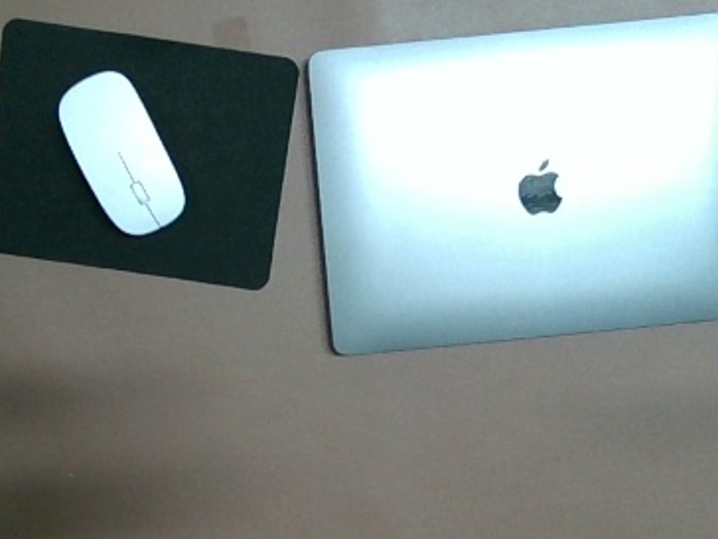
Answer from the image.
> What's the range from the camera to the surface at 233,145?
About 21.0 inches.
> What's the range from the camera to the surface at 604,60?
About 21.8 inches.
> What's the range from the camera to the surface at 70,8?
About 20.2 inches.
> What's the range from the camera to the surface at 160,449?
About 21.3 inches.
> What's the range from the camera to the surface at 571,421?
About 22.6 inches.
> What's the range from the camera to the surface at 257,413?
About 21.6 inches.
